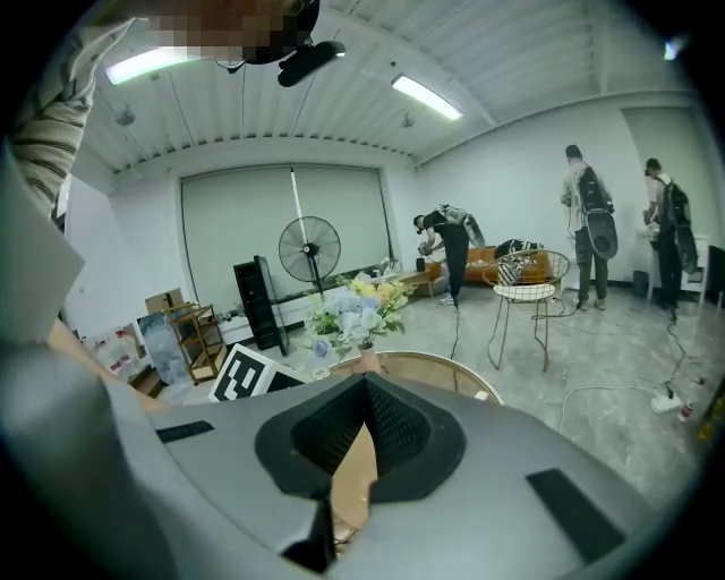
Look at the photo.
Q1. Work out how far point (451, 335) is from the camera's viewpoint. (Unit: m) Answer in JSON.
A1. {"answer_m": 1.44}

Q2. Which is nearest the camera out of point (391, 163) and point (492, 247)? Answer in JSON.
A2. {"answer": "point (492, 247)"}

Q3. Depth comparison between point (407, 263) and point (299, 309): which is farther? Answer in JSON.
A3. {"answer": "point (407, 263)"}

Q4. How far away does point (486, 168) sit from the point where this was shot, in m? Answer in JSON.
A4. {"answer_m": 2.22}

Q5. What's the as-the-crow-flies distance from point (451, 335) to point (486, 168), in m? Answer in JSON.
A5. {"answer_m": 2.97}

Q6. From this vantage point, how far off is point (350, 168), in m? Answer in JSON.
A6. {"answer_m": 2.82}

